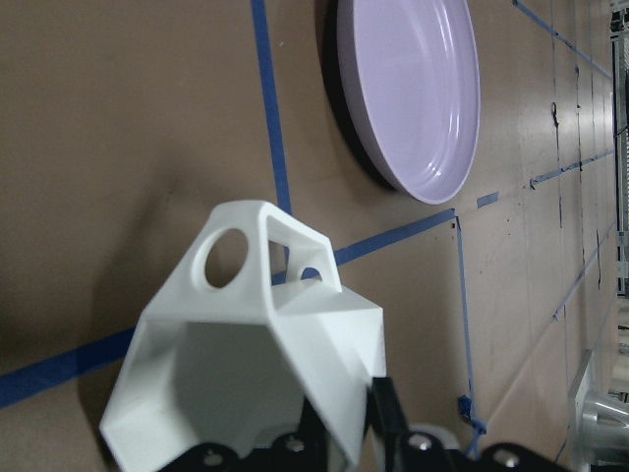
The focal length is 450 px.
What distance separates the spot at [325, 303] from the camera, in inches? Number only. 7.2
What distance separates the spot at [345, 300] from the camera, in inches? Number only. 7.9
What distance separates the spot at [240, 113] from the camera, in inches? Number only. 8.6
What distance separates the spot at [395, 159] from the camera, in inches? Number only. 12.9
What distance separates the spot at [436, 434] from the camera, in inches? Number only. 4.6
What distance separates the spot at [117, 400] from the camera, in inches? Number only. 6.3
